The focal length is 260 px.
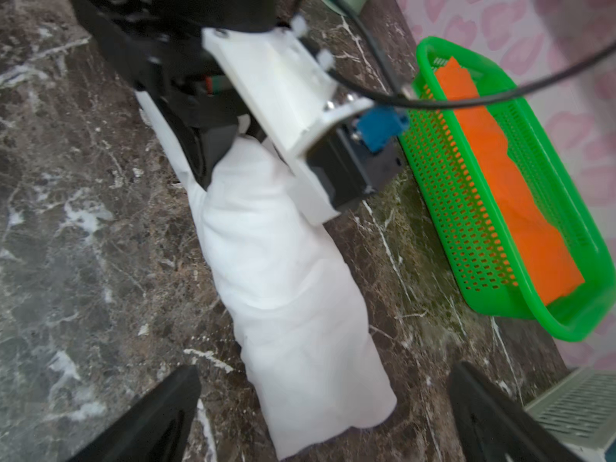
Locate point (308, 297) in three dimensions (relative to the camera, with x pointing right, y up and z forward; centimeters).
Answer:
(0.1, -4.1, 17.0)

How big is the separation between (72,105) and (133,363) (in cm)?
19.6

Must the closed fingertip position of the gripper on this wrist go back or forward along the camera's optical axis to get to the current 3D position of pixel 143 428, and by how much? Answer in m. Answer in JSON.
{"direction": "back", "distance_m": 0.026}

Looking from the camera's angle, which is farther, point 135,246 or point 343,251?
point 343,251

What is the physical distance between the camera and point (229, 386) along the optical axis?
0.197 metres

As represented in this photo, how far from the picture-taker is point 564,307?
0.295 metres

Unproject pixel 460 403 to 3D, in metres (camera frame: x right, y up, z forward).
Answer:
(0.052, -0.055, 0.086)

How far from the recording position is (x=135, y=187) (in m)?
0.217

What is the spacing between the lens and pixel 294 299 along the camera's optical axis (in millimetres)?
168

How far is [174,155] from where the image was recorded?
0.645 feet

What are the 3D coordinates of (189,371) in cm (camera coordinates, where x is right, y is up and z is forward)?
(-4.1, -4.5, 9.1)

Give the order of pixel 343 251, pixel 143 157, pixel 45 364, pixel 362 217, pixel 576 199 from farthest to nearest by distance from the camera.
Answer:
pixel 576 199 > pixel 362 217 > pixel 343 251 > pixel 143 157 > pixel 45 364

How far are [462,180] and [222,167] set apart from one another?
270mm

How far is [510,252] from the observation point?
0.246 meters

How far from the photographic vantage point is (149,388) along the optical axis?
178 mm

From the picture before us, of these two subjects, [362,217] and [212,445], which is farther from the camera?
[362,217]

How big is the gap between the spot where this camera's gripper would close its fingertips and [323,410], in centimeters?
9.6

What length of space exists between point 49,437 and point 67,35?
287 millimetres

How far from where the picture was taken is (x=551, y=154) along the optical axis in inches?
15.51

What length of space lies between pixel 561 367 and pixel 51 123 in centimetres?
67.8

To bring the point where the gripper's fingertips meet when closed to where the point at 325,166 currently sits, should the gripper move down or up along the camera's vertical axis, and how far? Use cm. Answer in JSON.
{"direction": "up", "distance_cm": 8.0}

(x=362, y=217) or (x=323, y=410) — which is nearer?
(x=323, y=410)

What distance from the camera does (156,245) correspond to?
0.686ft

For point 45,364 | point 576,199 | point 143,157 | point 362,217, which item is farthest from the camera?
point 576,199

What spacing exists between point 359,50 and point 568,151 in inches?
14.52

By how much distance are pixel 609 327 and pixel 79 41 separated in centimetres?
73.6

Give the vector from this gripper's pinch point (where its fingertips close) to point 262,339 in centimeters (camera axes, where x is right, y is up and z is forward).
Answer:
(-3.5, -1.5, 7.5)
